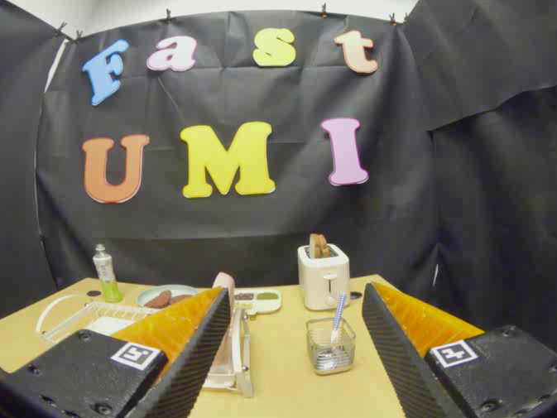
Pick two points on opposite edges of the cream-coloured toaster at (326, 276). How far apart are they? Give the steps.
Actual size ≈ 13.2 cm
Edges: (299, 279), (350, 274)
Apparent size = √((350 - 299)² + (279 - 274)²) = 51 px
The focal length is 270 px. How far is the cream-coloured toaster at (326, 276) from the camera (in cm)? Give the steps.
Depth = focal length · actual size / apparent size = 270 · 13.2 / 51 = 69.9 cm
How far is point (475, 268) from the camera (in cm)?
77.2
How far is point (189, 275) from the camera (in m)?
0.906
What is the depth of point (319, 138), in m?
1.047
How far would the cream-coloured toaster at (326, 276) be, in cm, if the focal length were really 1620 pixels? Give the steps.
Depth = focal length · actual size / apparent size = 1620 · 13.2 / 51 = 419.3 cm
